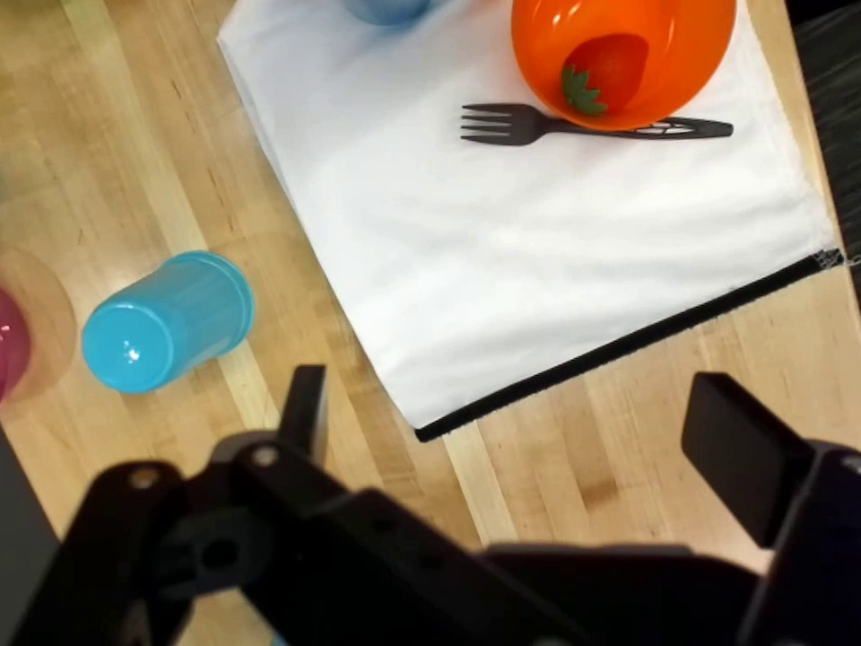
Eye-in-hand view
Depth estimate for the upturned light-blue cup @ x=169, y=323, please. Approximately 34.6 centimeters.
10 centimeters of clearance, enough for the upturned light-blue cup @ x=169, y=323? yes
